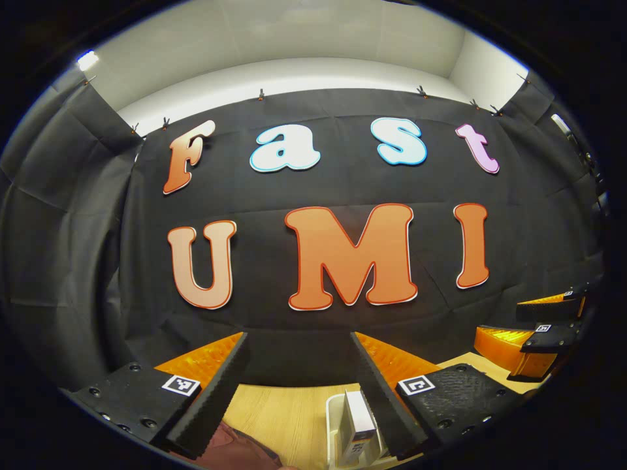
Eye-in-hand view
I need the actual distance from the spot at pixel <304, 273> to the spot at pixel <435, 220>, not the on-screen one. Answer: approx. 0.444 meters
the camera and the spot at pixel <366, 243> more than 0.3 meters apart? Answer: yes
i need the depth for the spot at pixel <435, 220> Answer: approx. 0.578 meters
